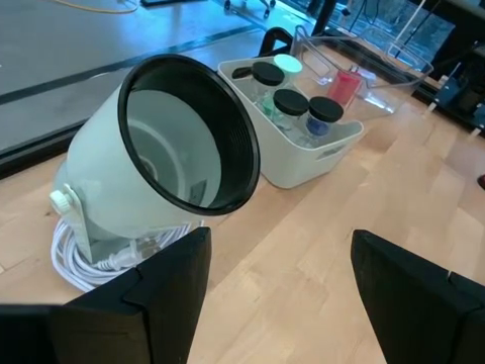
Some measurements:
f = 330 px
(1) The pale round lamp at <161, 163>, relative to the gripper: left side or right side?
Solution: Left!
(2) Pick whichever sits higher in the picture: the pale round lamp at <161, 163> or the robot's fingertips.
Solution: The pale round lamp at <161, 163>.
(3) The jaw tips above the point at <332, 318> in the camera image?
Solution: Yes.
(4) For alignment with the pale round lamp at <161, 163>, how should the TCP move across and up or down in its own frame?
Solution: Left 3.6 in; down 1.1 in.
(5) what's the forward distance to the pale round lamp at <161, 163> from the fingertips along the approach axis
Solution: About 7.4 in.
